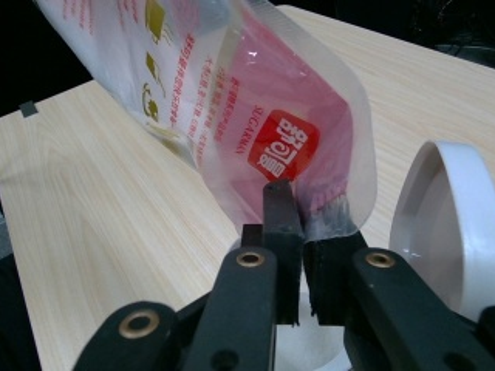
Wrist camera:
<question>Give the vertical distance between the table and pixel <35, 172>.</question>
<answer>0.0 cm</answer>
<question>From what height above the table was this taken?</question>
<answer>25.4 cm</answer>
